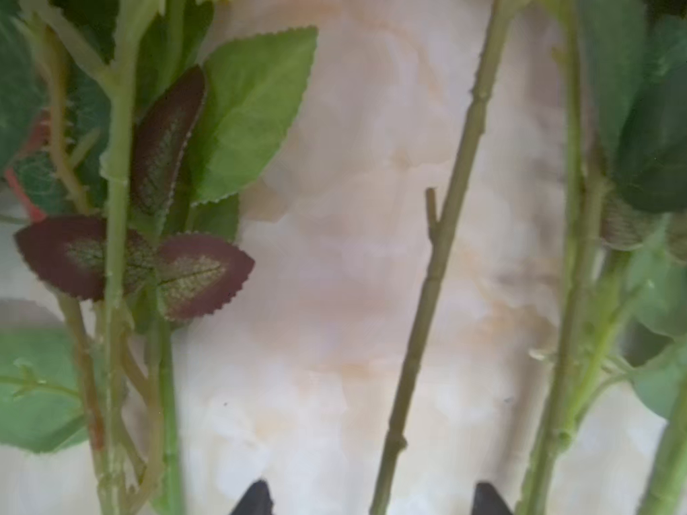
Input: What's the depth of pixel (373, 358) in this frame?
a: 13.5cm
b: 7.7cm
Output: a
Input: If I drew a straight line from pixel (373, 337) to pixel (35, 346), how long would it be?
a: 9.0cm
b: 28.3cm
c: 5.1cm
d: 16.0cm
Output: a
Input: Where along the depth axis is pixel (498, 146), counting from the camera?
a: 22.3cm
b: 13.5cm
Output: b
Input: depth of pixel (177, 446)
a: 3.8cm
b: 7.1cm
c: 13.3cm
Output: c
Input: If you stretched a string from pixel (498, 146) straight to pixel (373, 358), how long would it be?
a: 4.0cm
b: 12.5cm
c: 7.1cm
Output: c
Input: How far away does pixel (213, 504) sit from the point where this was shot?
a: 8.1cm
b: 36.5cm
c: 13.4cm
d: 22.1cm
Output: c
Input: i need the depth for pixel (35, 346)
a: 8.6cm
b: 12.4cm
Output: b
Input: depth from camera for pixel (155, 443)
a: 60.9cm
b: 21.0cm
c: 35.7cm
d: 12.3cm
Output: d
